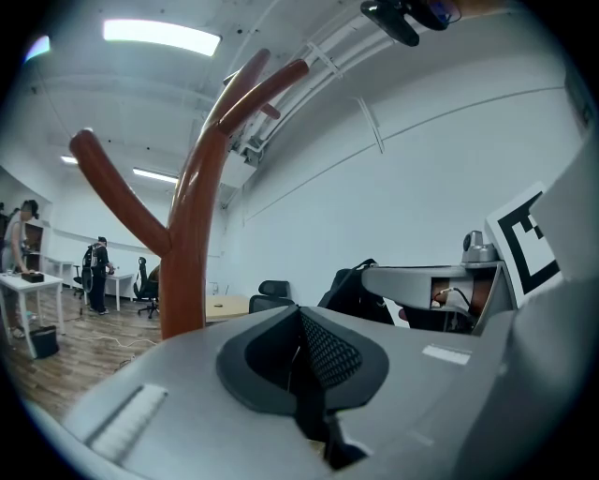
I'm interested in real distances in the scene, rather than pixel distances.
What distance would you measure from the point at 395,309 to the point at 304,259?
2.743 feet

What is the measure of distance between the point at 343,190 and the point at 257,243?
4.958ft

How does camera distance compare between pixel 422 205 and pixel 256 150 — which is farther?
pixel 256 150

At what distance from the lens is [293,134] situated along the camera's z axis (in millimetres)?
1876

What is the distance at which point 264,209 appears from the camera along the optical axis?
2130 mm

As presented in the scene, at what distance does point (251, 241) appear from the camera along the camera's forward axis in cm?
233.6

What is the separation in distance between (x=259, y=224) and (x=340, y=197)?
145.1cm

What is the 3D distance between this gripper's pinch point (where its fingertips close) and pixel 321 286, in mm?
1063

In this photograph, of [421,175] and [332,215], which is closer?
[421,175]

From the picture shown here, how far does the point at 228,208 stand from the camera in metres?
4.196

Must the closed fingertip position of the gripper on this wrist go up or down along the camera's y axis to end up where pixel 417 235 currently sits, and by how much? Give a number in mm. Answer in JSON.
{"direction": "up", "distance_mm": 70}

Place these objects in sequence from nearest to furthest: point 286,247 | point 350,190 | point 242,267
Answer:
point 350,190, point 286,247, point 242,267

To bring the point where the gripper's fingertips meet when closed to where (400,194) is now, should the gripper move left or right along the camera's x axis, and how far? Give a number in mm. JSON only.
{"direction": "right", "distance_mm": 612}

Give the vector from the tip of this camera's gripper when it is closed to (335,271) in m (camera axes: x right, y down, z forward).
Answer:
(0.259, 0.193, 0.922)

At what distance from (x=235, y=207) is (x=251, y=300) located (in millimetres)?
2931

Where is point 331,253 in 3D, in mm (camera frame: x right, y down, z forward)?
(247, 116, 1085)

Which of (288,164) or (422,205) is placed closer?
(422,205)

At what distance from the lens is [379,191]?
33.61 inches

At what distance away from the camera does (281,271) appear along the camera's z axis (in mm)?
1550

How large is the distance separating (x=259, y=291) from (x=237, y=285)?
4.974ft

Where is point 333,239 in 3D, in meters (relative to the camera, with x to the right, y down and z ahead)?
(0.264, 0.006, 1.093)

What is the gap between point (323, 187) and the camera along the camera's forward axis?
49.59 inches

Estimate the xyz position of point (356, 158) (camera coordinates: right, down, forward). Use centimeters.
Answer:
(45.7, -65.4, 102.1)

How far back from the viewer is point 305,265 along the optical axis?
4.185 ft

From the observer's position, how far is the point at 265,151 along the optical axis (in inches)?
95.53

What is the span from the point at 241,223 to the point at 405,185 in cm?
294.3

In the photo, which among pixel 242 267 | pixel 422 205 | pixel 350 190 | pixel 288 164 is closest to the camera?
pixel 422 205
